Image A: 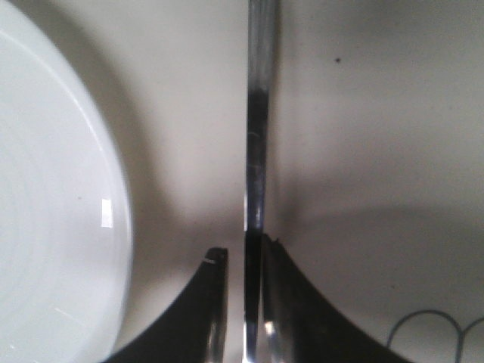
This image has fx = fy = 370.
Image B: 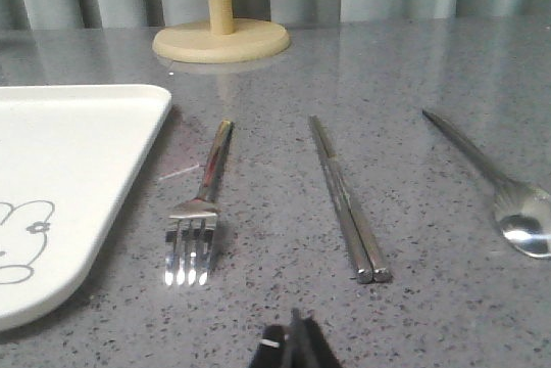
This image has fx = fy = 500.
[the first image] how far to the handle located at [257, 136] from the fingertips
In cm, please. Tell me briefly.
5 cm in a straight line.
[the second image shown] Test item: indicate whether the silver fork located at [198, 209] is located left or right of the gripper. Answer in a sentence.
Pretty sure it's left.
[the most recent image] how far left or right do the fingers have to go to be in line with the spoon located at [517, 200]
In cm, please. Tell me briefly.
Roughly 11 cm right for the spoon located at [517, 200].
